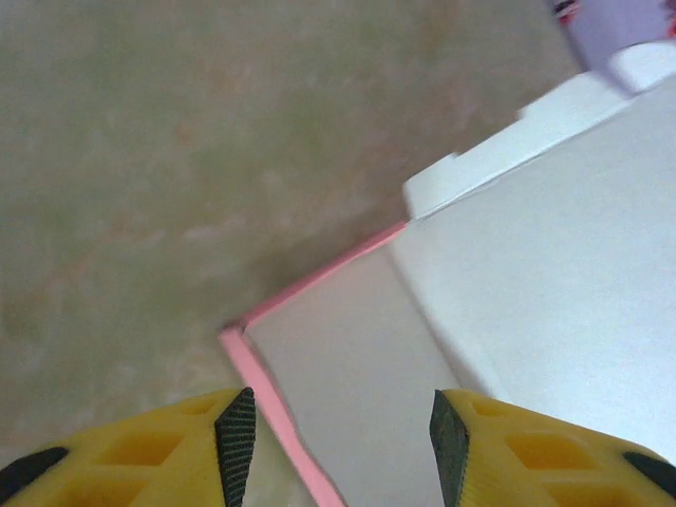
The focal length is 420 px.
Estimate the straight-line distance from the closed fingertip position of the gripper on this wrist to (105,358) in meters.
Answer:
0.14

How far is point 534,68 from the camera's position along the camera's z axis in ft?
1.60

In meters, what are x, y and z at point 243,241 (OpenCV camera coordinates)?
(-0.053, -0.007, 0.232)

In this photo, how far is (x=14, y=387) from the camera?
16.3 centimetres

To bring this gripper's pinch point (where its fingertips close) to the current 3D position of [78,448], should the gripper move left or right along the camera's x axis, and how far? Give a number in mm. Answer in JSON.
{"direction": "left", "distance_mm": 41}

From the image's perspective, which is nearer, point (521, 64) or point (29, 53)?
point (29, 53)

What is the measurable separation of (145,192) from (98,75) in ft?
0.22

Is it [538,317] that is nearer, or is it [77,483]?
[77,483]

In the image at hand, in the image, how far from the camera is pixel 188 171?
22.6cm

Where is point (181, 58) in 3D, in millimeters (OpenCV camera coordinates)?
(-93, -115, 244)

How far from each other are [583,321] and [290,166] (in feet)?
0.61

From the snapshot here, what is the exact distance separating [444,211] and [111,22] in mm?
219

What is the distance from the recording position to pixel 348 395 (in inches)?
9.36

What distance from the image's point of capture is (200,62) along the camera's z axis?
9.83 inches

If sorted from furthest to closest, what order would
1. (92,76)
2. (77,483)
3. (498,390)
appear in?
(498,390)
(92,76)
(77,483)

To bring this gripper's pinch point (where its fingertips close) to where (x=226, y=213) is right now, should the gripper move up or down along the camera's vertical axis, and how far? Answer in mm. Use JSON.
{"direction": "up", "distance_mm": 52}

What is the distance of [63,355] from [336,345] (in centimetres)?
13.5

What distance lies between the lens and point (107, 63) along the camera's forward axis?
0.720 ft

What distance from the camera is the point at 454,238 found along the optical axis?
25.7 centimetres

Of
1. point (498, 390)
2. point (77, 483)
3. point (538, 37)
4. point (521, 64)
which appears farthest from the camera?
point (538, 37)

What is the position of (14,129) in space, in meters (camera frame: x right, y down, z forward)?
(-0.148, -0.057, 0.188)

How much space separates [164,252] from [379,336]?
0.14 meters

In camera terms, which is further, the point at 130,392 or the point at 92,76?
the point at 92,76

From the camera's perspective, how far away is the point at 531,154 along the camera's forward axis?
0.21 meters

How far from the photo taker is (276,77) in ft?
0.91

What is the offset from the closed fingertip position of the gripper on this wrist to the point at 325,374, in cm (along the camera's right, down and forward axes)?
(-0.8, 3.9, 13.9)
